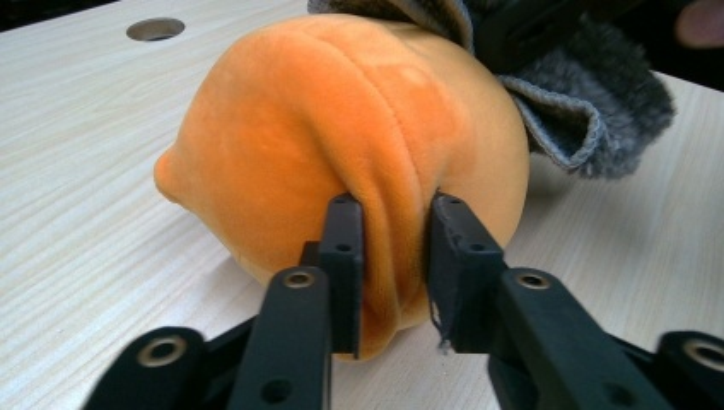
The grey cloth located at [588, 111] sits 139 millimeters from the camera.
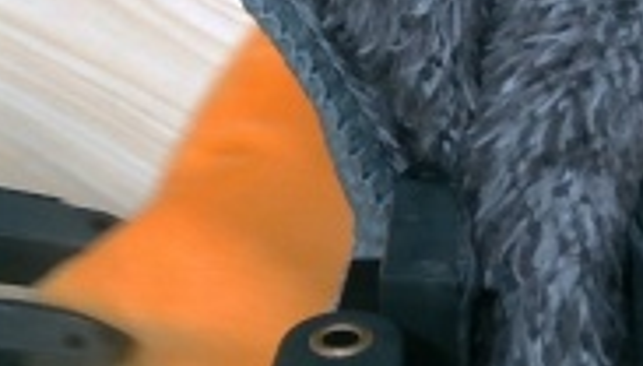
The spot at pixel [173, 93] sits 263 millimeters from the camera.
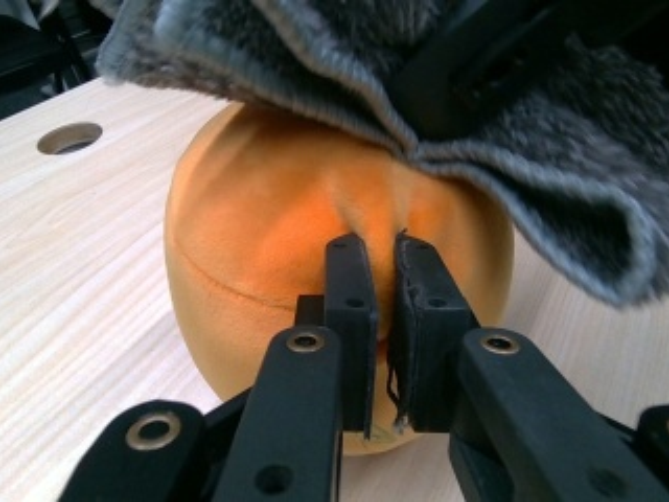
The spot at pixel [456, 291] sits 80 millimeters from the camera.
